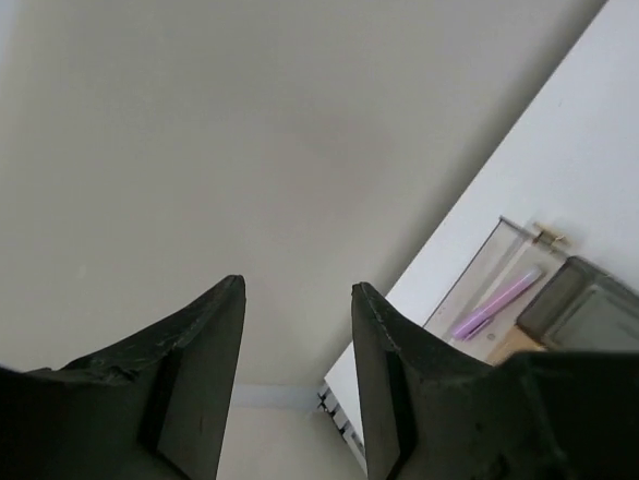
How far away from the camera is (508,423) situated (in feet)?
0.12

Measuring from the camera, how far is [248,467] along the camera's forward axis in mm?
473

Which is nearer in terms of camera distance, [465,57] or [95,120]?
[95,120]

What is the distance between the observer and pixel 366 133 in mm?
454

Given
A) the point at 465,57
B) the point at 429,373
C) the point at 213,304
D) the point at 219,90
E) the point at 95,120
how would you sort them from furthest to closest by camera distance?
the point at 465,57
the point at 219,90
the point at 95,120
the point at 213,304
the point at 429,373

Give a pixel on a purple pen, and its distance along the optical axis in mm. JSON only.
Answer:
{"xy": [495, 304], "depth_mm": 458}

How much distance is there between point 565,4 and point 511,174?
0.20 m

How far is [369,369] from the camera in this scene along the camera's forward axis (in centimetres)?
10.4

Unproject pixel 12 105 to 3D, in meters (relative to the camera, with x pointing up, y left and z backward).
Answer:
(0.096, 0.218, -0.297)

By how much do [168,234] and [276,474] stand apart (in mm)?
302

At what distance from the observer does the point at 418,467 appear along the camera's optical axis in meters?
0.06

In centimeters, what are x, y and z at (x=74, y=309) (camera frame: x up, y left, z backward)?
(-6.6, 23.3, -40.1)

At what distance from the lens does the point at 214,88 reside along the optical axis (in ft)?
1.16

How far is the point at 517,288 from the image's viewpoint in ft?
1.48

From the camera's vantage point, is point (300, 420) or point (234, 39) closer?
point (234, 39)

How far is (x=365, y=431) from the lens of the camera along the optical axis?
10.9 centimetres

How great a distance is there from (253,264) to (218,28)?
9.49 inches

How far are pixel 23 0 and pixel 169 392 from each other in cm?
31.7
